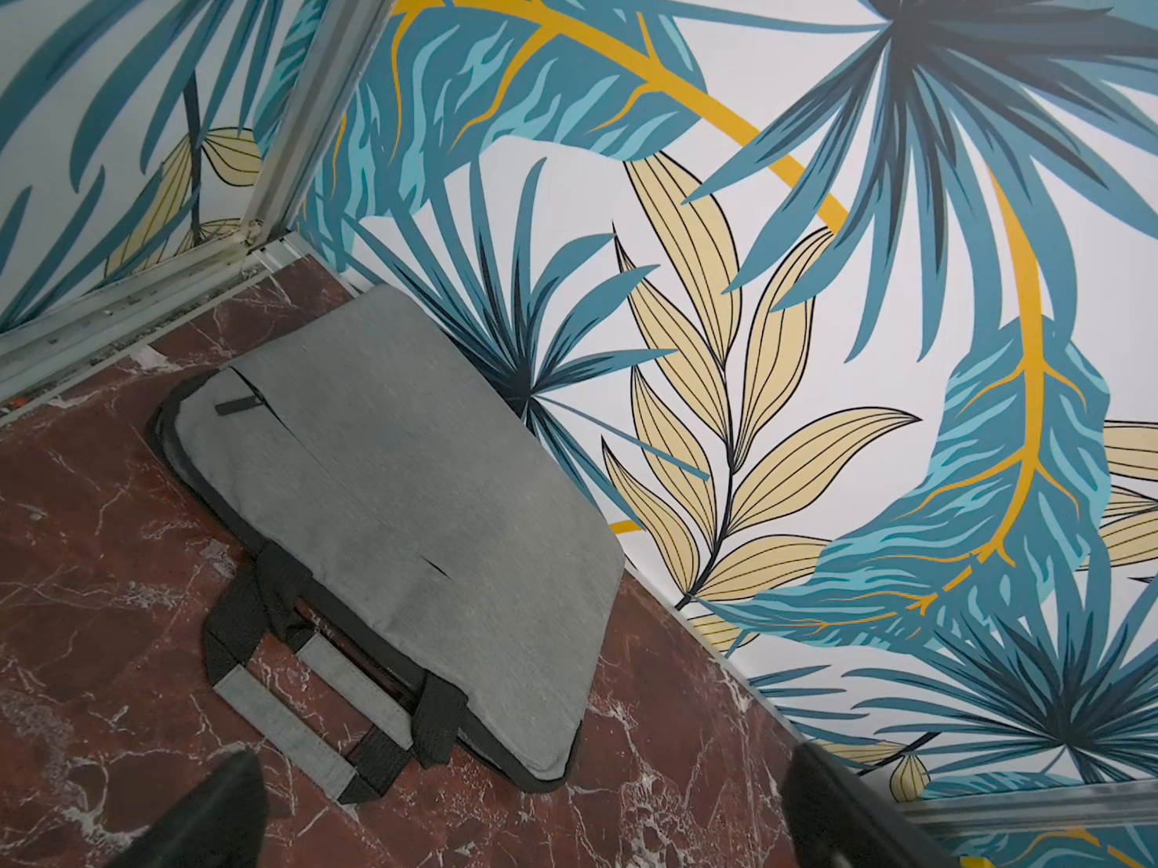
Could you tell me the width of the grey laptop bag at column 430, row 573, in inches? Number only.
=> 15.6
